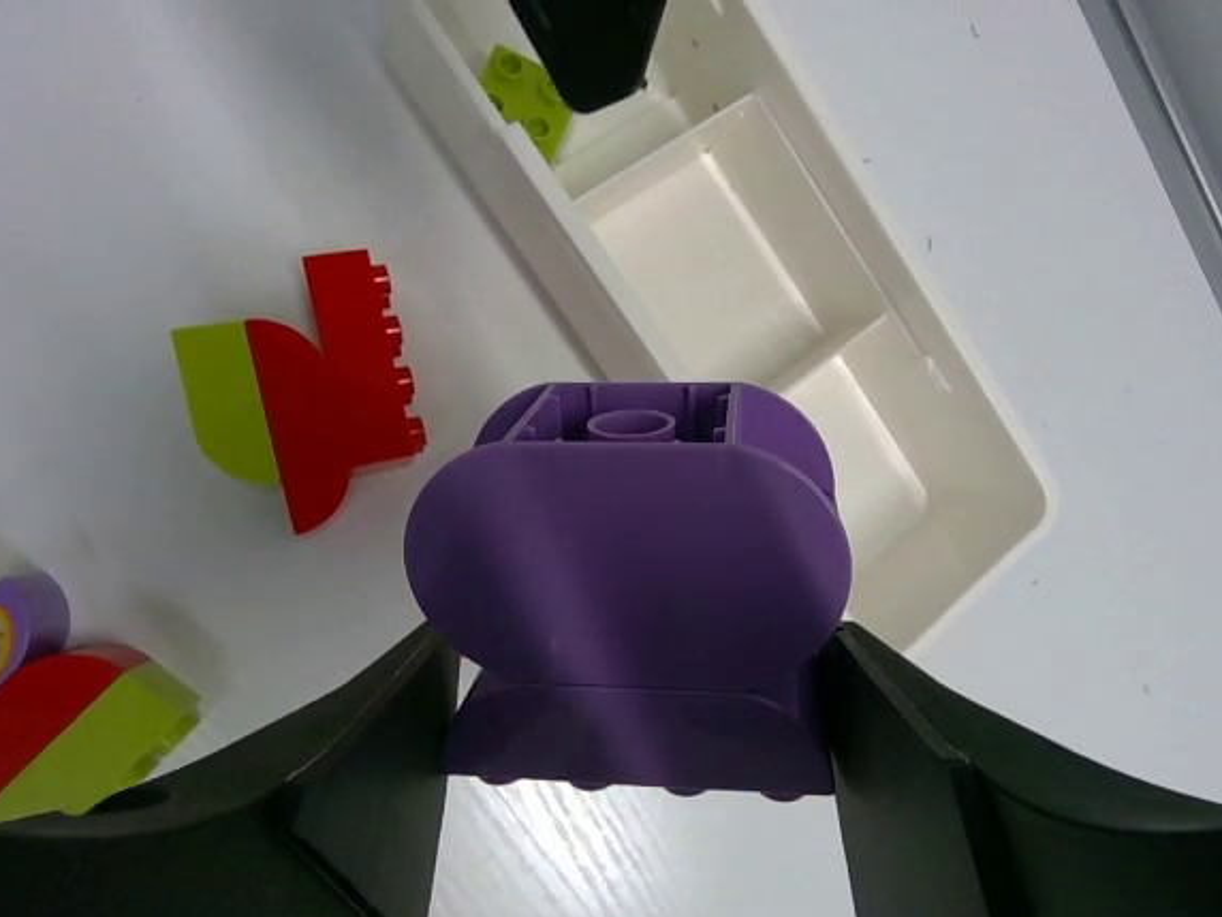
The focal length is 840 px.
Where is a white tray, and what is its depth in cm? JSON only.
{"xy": [699, 234], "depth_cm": 31.2}
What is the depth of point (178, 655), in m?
0.254
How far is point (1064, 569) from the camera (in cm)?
36.4
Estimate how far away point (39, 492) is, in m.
0.244
